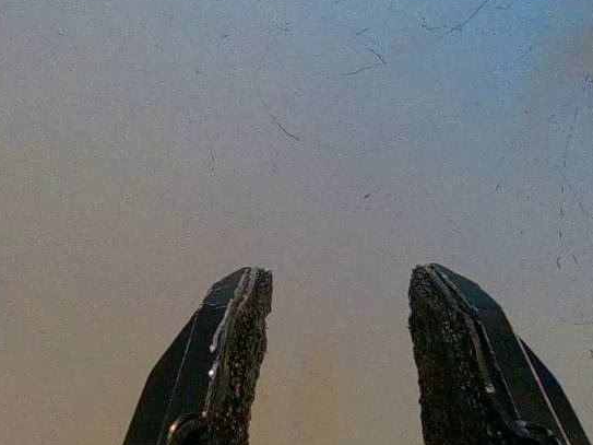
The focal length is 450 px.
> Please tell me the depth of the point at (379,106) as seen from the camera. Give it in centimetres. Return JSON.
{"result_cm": 19.9}
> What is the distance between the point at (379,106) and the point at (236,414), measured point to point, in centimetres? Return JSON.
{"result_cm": 15.4}
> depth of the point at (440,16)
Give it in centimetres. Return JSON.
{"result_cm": 19.2}
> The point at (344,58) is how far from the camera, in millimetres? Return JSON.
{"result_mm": 197}
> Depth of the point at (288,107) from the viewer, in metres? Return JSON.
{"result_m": 0.201}
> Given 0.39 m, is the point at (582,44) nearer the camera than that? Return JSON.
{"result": true}
